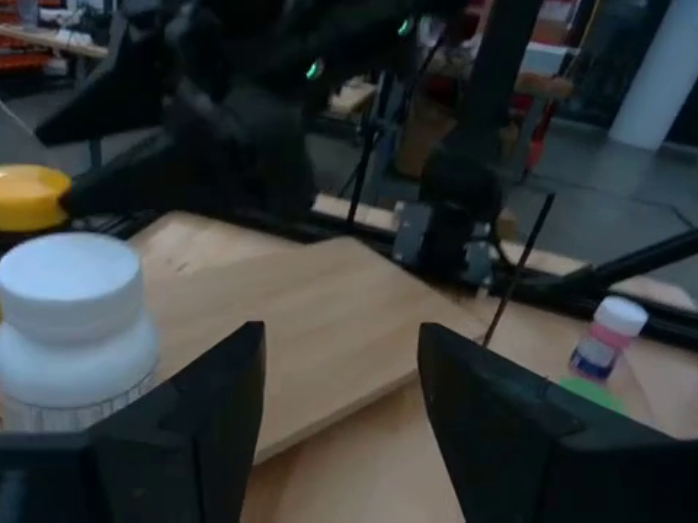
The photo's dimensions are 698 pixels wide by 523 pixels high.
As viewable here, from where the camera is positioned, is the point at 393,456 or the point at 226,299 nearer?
the point at 393,456

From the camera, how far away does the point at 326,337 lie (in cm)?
37.6

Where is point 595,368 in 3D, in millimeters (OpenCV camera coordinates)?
(237, 104, 475)

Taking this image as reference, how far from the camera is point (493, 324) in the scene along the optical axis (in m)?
0.445

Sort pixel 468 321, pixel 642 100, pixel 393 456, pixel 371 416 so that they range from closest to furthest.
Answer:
1. pixel 393 456
2. pixel 371 416
3. pixel 468 321
4. pixel 642 100

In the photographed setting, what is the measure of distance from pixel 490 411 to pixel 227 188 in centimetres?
16.3

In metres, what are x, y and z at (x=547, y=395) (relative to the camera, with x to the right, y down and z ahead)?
(0.030, 0.020, 0.073)

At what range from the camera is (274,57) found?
218 mm

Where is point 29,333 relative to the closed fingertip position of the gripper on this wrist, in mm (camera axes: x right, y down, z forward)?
(-113, 5, 45)

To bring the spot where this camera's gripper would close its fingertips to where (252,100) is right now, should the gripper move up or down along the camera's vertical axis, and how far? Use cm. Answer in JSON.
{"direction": "up", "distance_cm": 8.0}

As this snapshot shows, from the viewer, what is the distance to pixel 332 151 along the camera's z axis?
3.442 meters

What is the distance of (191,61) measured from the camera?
8.45 inches

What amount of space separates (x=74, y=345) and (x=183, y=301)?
218 mm

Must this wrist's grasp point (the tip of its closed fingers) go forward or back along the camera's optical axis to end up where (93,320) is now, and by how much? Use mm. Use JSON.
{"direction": "forward", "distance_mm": 50}

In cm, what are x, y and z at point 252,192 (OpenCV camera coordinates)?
(-4.3, -3.0, 20.5)

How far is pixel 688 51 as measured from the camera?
4.922 m

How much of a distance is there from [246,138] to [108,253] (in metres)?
0.072

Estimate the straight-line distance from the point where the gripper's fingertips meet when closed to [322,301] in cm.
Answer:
31.0

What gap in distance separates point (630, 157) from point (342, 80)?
18.953ft

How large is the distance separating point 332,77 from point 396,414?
10.32 inches

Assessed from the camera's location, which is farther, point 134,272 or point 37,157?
point 37,157

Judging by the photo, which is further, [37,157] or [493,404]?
[37,157]

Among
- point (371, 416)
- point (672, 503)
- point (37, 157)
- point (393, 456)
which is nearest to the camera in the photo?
point (672, 503)

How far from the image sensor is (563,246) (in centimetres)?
286.7

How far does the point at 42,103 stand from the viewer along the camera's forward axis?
10.586 ft

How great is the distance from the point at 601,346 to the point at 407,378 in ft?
0.731

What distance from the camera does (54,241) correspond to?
17.7 centimetres
